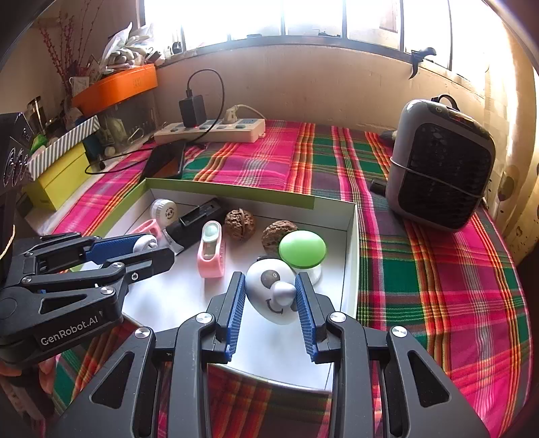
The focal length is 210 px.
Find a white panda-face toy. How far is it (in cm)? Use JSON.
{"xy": [270, 289], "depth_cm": 11.6}
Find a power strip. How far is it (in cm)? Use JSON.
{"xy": [246, 129], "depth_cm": 34.1}
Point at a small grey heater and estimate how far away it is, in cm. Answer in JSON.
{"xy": [431, 169], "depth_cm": 14.6}
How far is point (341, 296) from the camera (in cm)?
14.4
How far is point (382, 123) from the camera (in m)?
0.399
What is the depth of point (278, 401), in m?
0.096
